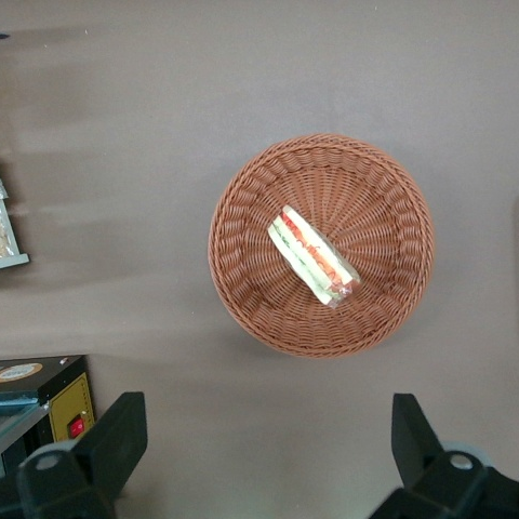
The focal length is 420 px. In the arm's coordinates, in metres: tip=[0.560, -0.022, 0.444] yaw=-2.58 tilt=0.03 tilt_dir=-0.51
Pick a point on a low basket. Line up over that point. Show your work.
Low basket: at (239, 291)
Spot straight below the gripper: (296, 268)
Error right in the image ≈ -0.081 m
Error up in the image ≈ -0.040 m
Image right, in the arm's axes = (cos(yaw), sin(yaw)) = (cos(-2.58), sin(-2.58)) = (-0.846, -0.533)
Image up, in the arm's axes = (-sin(yaw), cos(yaw)) = (0.533, -0.846)
Move = error right × image right + error up × image up = -0.081 × (-0.846, -0.533) + (-0.040) × (0.533, -0.846) = (0.047, 0.077) m
Goal = tip + move = (0.560, -0.022) + (0.047, 0.077) = (0.607, 0.055) m
Length of the move = √(0.047² + 0.077²) = 0.090 m
Lined up to begin with (within 0.02 m)? 0.090 ≥ 0.02, so no
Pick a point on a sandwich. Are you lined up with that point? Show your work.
Sandwich: at (314, 256)
Spot straight below the gripper: (296, 268)
Error right in the image ≈ 0.021 m
Error up in the image ≈ 0.015 m
Image right, in the arm's axes = (cos(yaw), sin(yaw)) = (cos(-2.58), sin(-2.58)) = (-0.846, -0.533)
Image up, in the arm's axes = (-sin(yaw), cos(yaw)) = (0.533, -0.846)
Move = error right × image right + error up × image up = 0.021 × (-0.846, -0.533) + 0.015 × (0.533, -0.846) = (-0.010, -0.024) m
Goal = tip + move = (0.560, -0.022) + (-0.010, -0.024) = (0.550, -0.046) m
Length of the move = √((-0.010)² + (-0.024)²) = 0.026 m
Lined up (within 0.02 m)? 0.026 ≥ 0.02, so no
